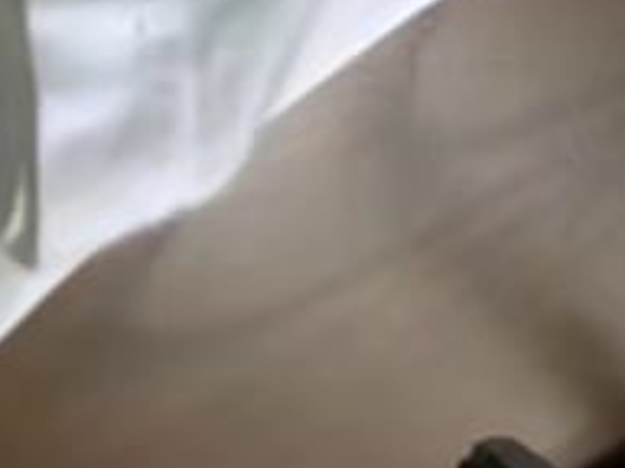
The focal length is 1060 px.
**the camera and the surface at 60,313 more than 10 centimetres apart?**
Yes

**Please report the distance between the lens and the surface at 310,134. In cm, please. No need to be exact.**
27 centimetres

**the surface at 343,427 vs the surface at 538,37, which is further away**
The surface at 343,427

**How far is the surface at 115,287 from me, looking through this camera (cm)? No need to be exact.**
28 centimetres

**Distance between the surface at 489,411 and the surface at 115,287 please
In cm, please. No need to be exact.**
13 centimetres

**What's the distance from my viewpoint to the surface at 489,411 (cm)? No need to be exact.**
35 centimetres

